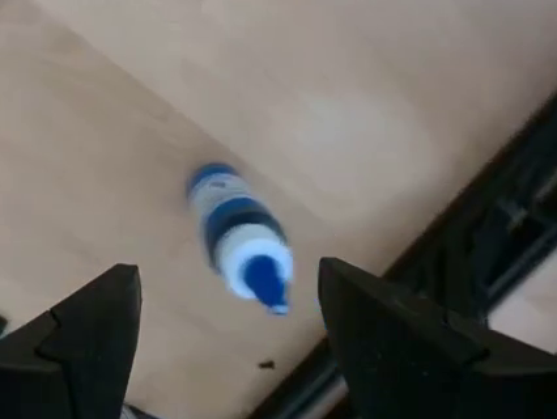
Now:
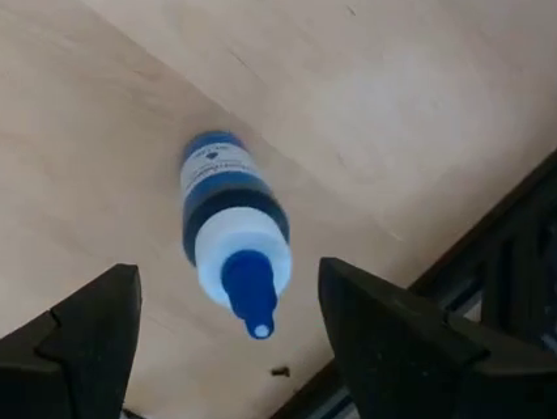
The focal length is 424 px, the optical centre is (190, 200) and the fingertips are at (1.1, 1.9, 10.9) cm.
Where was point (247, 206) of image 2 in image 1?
[254, 223]
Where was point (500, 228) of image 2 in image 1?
[436, 238]
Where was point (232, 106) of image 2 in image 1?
[227, 142]
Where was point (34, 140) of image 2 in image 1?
[64, 172]
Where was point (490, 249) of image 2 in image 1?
[430, 254]
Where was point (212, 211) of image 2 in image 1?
[231, 226]
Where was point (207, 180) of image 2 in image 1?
[222, 205]
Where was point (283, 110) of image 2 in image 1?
[268, 146]
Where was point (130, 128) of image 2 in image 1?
[145, 160]
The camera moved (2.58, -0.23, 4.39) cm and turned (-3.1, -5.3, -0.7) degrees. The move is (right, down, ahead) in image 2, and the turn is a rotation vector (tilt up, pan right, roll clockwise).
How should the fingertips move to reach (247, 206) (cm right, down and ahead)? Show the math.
In image 1: (254, 223)
Lens distortion: small
Corrected for the turn = (254, 223) rotated by (3.1, 5.3, 0.7) degrees = (295, 201)
Parallax in x = 295 − 247 = 48 px
Pixels from centre = 295 − 190 = 105 px
Depth = (focal length × move right − pixels from centre × move ahead) ÷ parallax = (424 × 2.58 − 105 × 4.39) ÷ 48 = (1093.92 − 460.95) ÷ 48 = 632.97 ÷ 48 = 13.2 cm
Right of the camera = (x − centre x) × depth ÷ focal length = (247 − 190) × 13.2 ÷ 424 = 1.8 cm
Down from the camera = (y − centre y) × depth ÷ focal length = (206 − 200) × 13.2 ÷ 424 = 0.2 cm
Offset = (right, down, depth) − fingertips = (1.8, 0.2, 13.2) − (1.1, 1.9, 10.9) = (0.7, -1.7, 2.3) cm
Is that point where the fingertips would close? no
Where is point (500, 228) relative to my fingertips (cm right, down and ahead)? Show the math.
In image 1: (436, 238)
Lens distortion: small
Corrected for the turn = (436, 238) rotated by (3.1, 5.3, 0.7) degrees = (490, 220)
Parallax in x = 490 − 500 = -10 px
Pixels from centre = 490 − 190 = 300 px
Depth = (focal length × move right − pixels from centre × move ahead) ÷ parallax = (424 × 2.58 − 300 × 4.39) ÷ (-10) = (1093.92 − 1317) ÷ (-10) = -223.08 ÷ (-10) = 22.3 cm
Right of the camera ≈ 16.5 cm
Down from the camera ≈ 1.5 cm
Offset = (right, down, depth) − fingertips = (16.5, 1.5, 22.3) − (1.1, 1.9, 10.9) = (15.4, -0.4, 11.4) cm
Is that point where the fingertips would close? no
